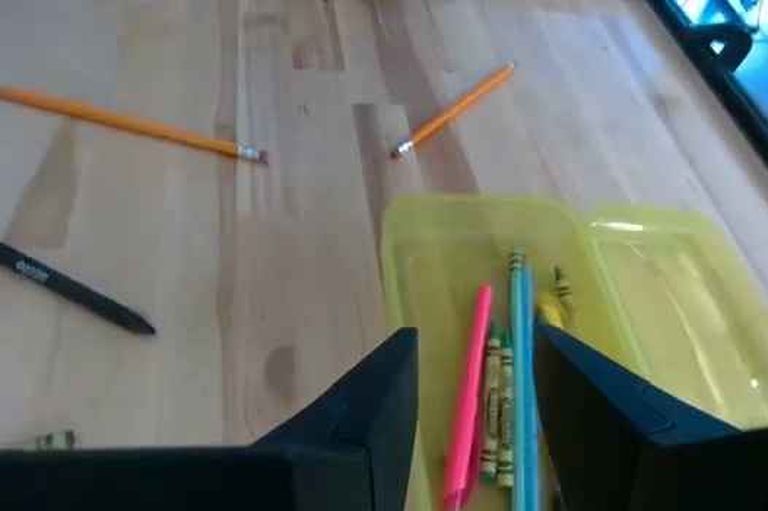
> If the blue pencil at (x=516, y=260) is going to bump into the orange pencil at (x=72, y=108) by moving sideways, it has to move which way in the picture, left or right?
left
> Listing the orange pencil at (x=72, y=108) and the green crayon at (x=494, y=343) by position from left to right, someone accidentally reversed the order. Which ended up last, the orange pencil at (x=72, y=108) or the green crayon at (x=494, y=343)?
the orange pencil
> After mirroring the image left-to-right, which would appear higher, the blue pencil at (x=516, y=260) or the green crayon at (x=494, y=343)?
the blue pencil
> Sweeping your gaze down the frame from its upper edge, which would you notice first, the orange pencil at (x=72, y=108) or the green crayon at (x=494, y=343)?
the orange pencil
